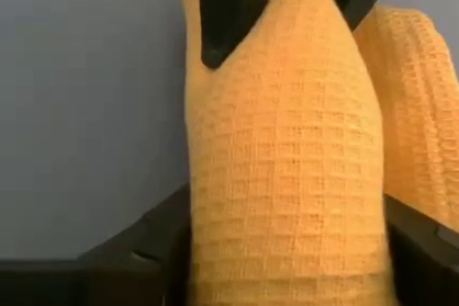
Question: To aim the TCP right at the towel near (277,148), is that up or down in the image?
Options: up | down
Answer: up

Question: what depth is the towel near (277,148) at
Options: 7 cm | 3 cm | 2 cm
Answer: 7 cm

